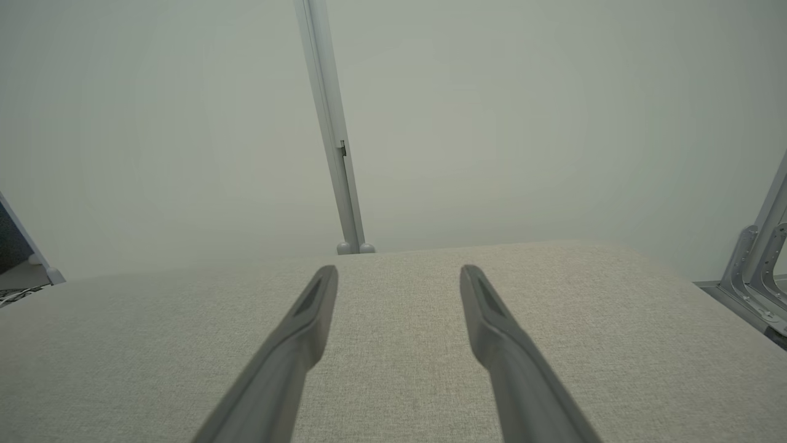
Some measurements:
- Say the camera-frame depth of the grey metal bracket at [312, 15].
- approx. 58.8 cm
